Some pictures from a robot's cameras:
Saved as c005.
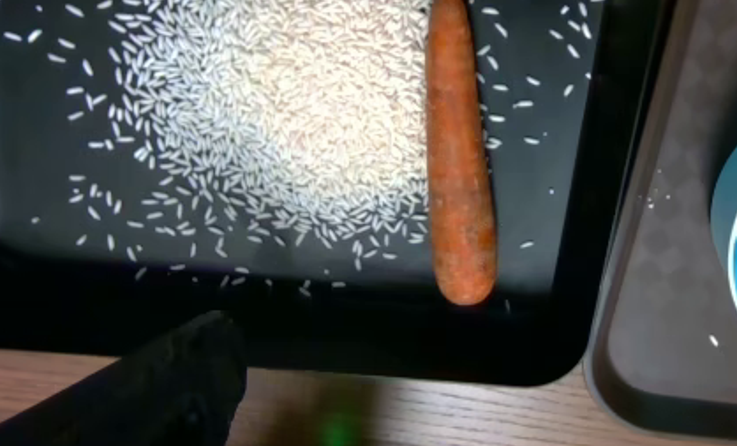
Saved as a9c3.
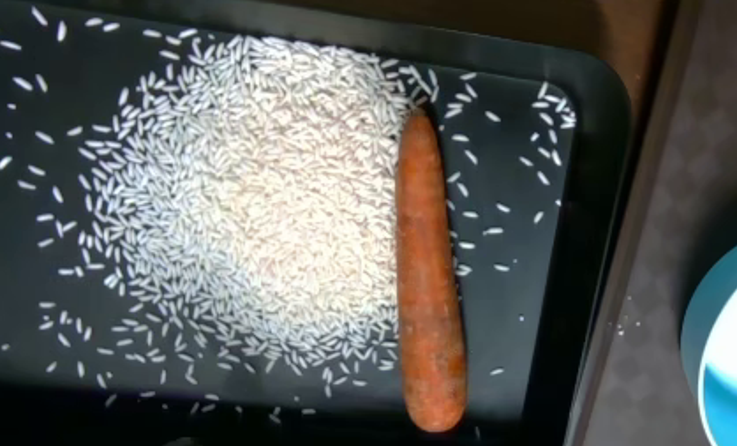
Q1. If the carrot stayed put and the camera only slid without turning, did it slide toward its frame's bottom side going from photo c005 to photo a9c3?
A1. No

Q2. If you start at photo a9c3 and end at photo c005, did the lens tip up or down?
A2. Down

